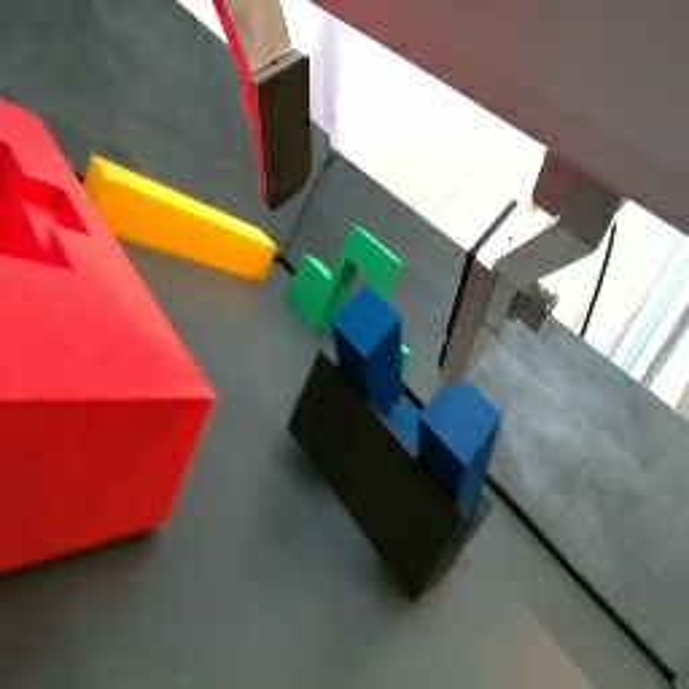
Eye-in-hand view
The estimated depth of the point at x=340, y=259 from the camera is 0.475 m.
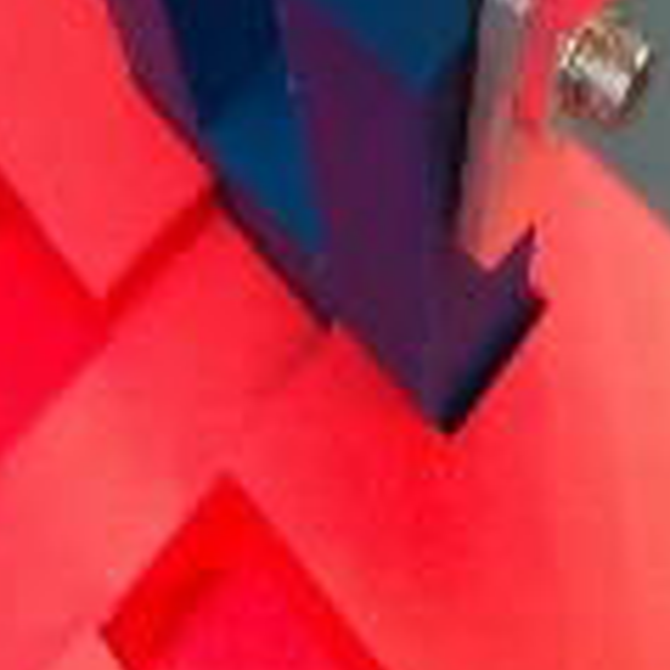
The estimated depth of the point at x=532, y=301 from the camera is 0.194 m.
